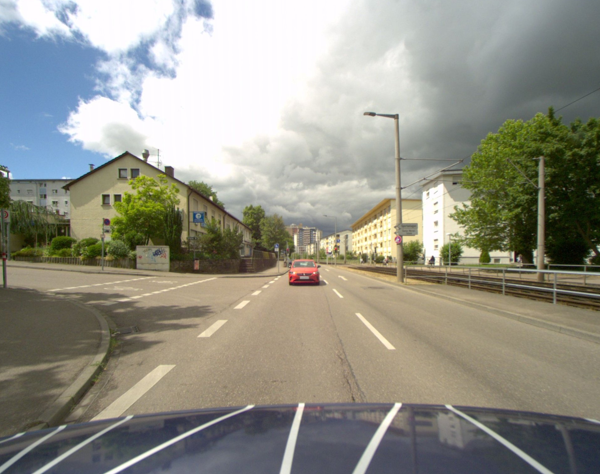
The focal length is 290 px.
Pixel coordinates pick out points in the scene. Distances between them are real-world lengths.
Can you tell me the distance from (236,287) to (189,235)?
12.4 metres

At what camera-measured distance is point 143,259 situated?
19.4 m

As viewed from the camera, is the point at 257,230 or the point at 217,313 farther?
the point at 257,230

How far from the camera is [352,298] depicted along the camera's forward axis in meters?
11.1

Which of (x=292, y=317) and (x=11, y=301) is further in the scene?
(x=11, y=301)

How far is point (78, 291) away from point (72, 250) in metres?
12.1

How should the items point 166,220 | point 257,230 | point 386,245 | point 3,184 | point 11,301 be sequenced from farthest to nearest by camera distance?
point 257,230, point 386,245, point 166,220, point 11,301, point 3,184

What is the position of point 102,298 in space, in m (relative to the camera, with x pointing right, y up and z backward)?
(-6.88, -2.18, -9.88)

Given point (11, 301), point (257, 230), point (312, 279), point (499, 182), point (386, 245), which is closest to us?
point (11, 301)

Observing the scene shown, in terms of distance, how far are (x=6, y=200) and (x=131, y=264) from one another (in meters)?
12.6

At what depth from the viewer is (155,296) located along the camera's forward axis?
1097 centimetres

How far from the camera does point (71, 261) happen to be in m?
19.2

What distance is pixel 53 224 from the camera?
25.4 metres

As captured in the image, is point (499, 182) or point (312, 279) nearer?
point (312, 279)

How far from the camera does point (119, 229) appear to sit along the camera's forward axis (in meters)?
20.4

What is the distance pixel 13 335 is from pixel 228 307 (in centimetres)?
511

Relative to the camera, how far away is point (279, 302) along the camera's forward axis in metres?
10.3

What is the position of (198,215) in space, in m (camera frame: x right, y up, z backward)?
(-9.06, 1.84, -25.83)

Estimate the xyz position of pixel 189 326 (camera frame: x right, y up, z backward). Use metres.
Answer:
(-2.78, -2.25, -7.04)

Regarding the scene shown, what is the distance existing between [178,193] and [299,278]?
15.0m

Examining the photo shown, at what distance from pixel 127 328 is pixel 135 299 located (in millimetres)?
3840

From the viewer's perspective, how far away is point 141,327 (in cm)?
681

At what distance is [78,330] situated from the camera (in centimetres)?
606
